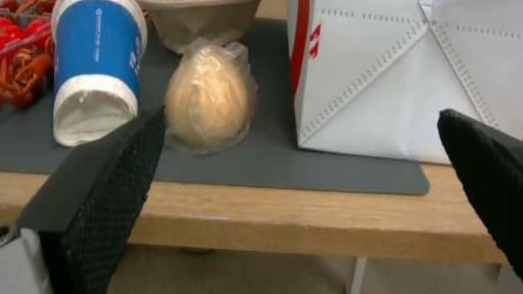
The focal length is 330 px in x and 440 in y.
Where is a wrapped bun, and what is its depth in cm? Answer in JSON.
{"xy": [209, 99], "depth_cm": 28.3}
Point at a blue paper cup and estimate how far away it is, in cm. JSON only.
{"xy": [94, 59], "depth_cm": 29.1}
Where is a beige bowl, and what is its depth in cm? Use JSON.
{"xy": [200, 3], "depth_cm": 40.8}
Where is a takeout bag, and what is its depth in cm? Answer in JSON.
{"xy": [435, 5], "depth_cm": 26.1}
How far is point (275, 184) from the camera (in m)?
0.270
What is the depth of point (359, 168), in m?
0.292
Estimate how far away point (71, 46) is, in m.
0.301
